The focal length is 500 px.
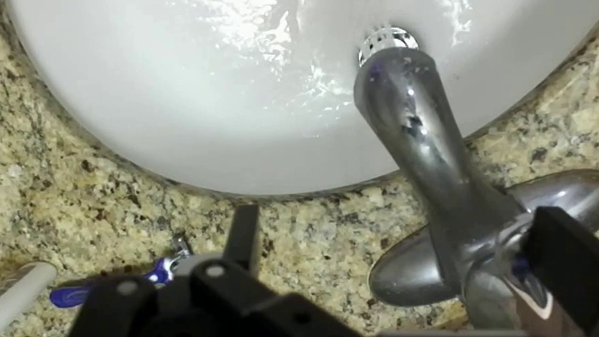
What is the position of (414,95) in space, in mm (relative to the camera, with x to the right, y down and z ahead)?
(52, -33, 222)

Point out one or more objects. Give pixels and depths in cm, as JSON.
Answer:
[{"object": "lever handle", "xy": [498, 297], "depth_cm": 24.2}]

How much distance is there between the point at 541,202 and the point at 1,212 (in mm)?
359

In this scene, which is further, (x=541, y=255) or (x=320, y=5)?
(x=320, y=5)

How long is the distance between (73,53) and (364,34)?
0.623 feet

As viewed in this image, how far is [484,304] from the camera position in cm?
24.9

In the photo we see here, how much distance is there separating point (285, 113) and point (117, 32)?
4.69 inches

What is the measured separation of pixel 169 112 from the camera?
331mm

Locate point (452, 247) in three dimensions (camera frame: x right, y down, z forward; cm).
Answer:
(8.0, 4.1, 25.9)

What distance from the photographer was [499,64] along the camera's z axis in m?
0.286

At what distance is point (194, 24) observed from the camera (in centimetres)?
30.8

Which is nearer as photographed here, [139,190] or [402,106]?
[402,106]

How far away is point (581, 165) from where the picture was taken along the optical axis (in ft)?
0.941

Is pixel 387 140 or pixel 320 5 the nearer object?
pixel 387 140

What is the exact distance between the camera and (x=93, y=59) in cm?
32.7

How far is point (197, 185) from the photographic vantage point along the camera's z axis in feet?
1.128

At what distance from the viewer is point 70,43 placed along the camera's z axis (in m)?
0.326

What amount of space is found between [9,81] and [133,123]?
0.267 feet
